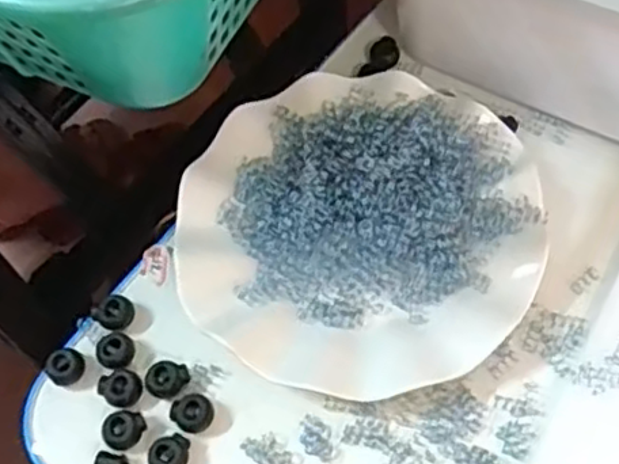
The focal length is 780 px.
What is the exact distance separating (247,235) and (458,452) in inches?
5.92

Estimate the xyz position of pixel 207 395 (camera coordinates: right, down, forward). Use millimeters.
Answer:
(-49, 79, 378)

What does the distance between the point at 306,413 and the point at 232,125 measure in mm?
161

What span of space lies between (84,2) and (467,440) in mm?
249

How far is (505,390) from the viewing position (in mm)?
369

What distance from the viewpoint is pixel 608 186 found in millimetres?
425

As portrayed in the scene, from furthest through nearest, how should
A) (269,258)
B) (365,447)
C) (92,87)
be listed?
(269,258), (365,447), (92,87)

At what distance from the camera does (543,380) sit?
0.37 metres

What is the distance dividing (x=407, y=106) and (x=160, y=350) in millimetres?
184

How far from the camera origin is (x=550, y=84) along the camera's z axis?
0.42m

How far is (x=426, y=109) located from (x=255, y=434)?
0.19m

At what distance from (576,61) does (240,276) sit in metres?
0.21

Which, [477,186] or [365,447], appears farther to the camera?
[477,186]

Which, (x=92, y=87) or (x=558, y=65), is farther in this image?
(x=558, y=65)

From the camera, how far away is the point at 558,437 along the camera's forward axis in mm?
352

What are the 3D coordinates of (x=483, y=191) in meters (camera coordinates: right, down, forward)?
(0.091, -0.021, 0.402)

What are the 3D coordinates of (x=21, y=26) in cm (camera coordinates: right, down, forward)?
(-10.6, -7.6, 29.6)

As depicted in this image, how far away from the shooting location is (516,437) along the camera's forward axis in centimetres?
35.7

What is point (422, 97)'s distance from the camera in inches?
16.97

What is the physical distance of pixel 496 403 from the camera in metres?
0.37

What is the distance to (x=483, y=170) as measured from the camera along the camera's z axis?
40.7 centimetres

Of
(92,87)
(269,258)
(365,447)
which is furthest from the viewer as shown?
(269,258)
